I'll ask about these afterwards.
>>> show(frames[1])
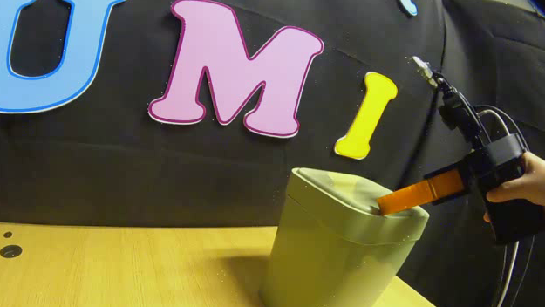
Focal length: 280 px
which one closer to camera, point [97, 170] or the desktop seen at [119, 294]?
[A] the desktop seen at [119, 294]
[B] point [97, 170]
A
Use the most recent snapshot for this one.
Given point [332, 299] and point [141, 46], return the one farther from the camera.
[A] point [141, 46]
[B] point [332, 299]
A
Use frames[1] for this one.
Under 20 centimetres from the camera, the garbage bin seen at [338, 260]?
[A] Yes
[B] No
B
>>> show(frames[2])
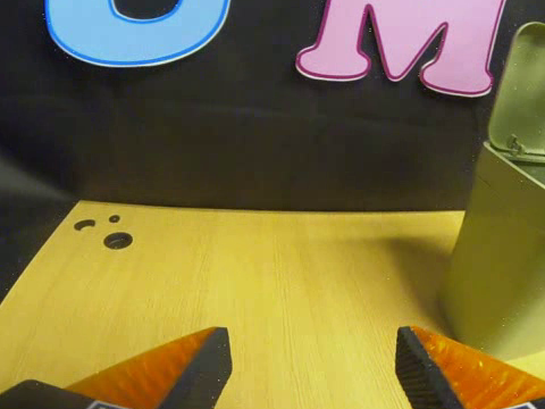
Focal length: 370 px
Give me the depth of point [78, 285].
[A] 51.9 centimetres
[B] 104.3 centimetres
A
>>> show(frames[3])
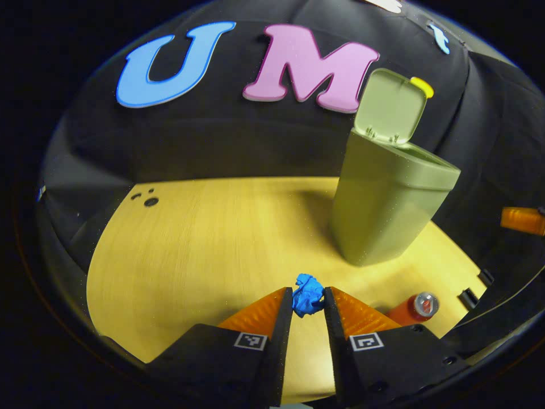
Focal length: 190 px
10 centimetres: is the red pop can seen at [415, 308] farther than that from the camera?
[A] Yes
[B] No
A
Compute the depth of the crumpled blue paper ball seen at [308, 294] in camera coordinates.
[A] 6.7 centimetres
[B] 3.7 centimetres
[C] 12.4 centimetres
C
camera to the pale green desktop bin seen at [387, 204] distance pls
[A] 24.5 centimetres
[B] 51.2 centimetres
A
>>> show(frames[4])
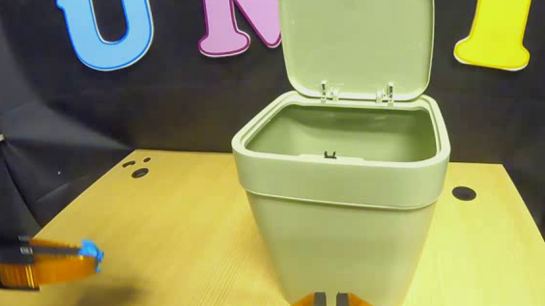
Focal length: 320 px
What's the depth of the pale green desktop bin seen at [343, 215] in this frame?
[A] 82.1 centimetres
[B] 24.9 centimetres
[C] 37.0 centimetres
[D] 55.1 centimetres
B
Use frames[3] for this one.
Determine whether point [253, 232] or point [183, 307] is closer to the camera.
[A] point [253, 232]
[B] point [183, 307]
B
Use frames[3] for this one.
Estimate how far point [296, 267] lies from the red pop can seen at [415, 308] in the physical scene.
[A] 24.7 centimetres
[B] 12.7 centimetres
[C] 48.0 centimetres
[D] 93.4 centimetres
A
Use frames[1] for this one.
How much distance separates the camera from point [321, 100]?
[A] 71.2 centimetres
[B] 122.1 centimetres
A
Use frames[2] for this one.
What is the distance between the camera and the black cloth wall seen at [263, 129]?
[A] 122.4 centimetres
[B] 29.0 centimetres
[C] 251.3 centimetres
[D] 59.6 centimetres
D
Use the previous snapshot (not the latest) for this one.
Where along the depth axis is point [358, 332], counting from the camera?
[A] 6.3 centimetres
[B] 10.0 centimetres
A
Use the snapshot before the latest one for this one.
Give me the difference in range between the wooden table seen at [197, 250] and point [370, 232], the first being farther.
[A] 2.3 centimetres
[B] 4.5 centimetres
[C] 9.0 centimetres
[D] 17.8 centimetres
C
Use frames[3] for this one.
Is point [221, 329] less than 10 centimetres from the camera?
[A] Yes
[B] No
A
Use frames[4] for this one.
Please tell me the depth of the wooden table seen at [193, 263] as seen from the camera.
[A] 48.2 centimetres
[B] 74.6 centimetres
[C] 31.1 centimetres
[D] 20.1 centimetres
A
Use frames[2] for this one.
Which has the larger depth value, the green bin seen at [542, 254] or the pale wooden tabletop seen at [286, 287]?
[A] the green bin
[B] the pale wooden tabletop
B
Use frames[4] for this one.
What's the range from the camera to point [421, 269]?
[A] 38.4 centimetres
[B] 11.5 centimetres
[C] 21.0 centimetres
A
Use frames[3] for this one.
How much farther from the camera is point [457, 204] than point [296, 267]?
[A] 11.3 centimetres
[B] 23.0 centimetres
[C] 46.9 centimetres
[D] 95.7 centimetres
B
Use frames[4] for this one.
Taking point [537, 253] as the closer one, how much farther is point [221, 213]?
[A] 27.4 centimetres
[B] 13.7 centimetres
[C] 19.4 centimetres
A
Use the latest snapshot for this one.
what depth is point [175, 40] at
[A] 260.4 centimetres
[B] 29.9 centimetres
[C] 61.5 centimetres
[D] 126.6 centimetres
C
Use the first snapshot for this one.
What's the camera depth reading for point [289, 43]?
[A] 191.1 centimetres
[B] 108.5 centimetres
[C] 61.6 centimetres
C
